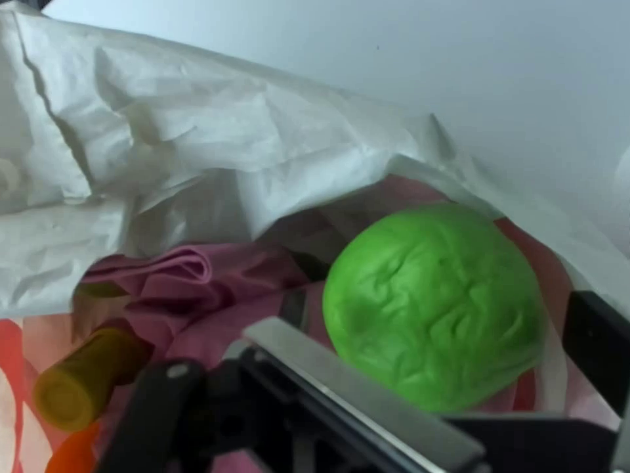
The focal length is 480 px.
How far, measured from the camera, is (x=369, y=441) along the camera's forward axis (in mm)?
78

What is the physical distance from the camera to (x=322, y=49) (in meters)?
0.25

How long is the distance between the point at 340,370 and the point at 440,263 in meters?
0.04

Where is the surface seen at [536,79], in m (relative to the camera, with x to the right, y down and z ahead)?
(0.104, -0.074, 0.221)

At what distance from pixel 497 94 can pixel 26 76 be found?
0.632 feet

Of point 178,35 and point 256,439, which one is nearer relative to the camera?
point 256,439

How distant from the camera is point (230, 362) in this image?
0.378 ft

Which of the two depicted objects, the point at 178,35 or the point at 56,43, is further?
the point at 178,35

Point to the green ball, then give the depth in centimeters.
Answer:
[434, 305], 12.0 centimeters

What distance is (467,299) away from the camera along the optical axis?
0.397 ft

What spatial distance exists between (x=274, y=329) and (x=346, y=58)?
17.2cm

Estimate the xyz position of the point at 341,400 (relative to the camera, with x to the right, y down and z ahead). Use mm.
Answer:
(5, 29, 86)

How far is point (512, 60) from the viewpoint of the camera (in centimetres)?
22.2

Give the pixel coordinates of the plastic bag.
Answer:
(202, 132)

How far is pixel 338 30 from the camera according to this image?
9.51 inches

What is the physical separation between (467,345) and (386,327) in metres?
0.02

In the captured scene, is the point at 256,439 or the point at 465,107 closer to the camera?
the point at 256,439

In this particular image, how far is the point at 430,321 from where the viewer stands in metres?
0.12

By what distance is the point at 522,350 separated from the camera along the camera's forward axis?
0.406 ft
